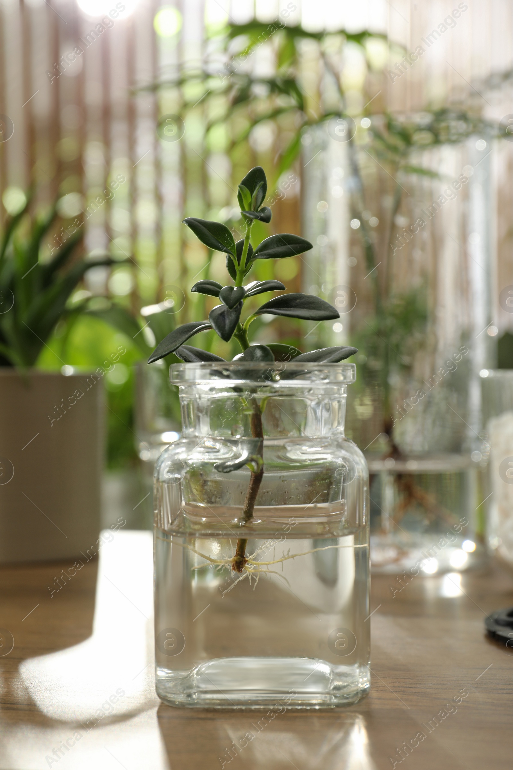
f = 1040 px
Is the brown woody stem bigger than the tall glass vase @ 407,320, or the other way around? The tall glass vase
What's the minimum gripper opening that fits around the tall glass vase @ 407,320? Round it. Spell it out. Nine centimetres
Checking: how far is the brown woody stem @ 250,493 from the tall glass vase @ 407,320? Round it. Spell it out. Twenty-four centimetres
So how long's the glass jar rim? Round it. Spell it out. Six centimetres
